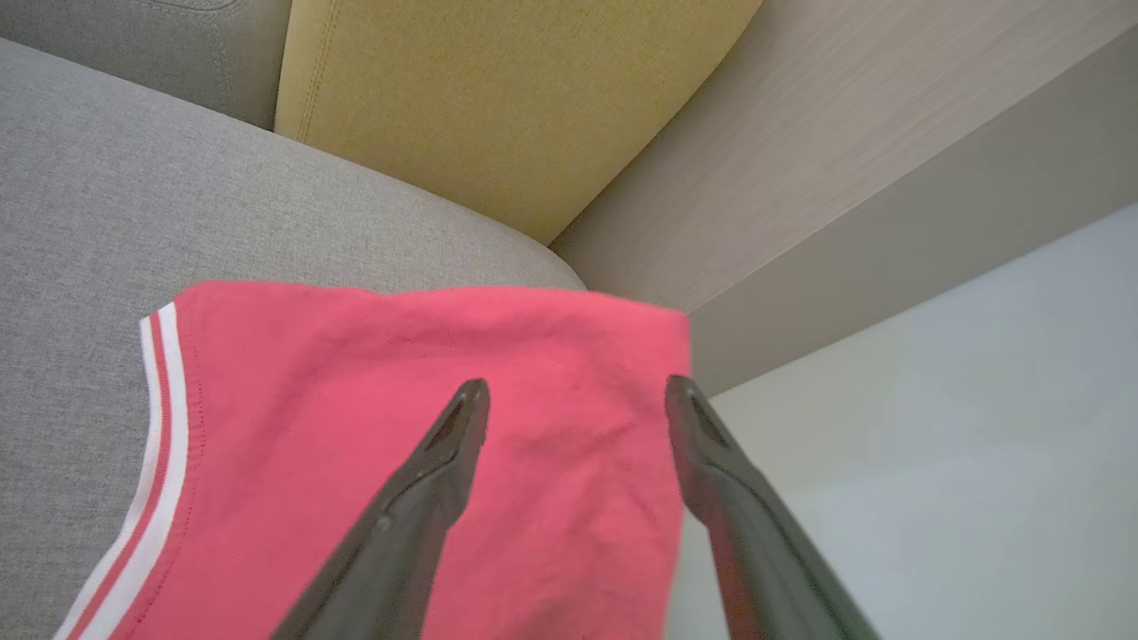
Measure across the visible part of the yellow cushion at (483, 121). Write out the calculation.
Actual size ≈ 35.1 cm
Endpoints: (276, 121), (667, 121)
Size in pixels = 667 − 276 = 391 px
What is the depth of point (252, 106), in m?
0.389
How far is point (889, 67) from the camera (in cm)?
27.7
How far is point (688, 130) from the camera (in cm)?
40.1
